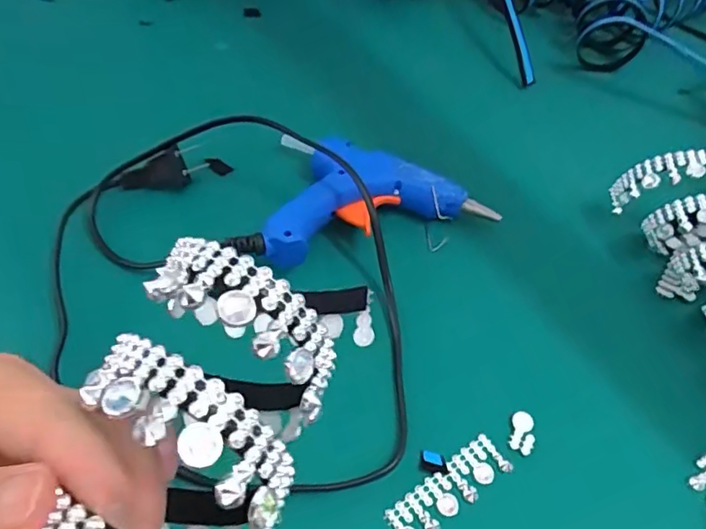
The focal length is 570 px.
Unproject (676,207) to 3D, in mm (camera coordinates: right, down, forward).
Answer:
(187, -33, 325)

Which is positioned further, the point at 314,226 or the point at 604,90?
the point at 604,90

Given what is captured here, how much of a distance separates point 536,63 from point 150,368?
42.4 centimetres

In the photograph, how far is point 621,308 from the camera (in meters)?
0.349

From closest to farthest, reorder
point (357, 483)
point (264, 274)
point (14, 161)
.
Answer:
point (264, 274)
point (357, 483)
point (14, 161)

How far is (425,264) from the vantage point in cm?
35.1

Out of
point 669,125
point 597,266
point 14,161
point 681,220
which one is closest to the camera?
point 681,220

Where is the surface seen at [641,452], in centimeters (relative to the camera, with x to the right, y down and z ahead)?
(14.8, 9.7, 28.9)

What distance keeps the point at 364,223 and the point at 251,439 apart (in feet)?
0.706

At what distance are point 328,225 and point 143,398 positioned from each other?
0.215m

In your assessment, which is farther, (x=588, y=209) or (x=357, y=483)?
(x=588, y=209)

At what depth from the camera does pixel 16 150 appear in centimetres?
84.4

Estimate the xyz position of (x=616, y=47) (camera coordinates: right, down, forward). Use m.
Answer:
(0.230, -0.190, 0.491)

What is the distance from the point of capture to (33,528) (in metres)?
0.124

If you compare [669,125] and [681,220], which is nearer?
[681,220]

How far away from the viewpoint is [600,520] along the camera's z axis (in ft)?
0.862

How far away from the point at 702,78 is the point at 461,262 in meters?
0.294

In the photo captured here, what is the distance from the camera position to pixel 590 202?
1.294 feet

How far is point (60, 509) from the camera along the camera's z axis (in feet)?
0.418

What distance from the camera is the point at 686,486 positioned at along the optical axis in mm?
276

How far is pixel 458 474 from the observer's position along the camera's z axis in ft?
0.885

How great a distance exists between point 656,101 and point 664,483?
1.050ft

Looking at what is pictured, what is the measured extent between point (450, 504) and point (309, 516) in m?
0.064
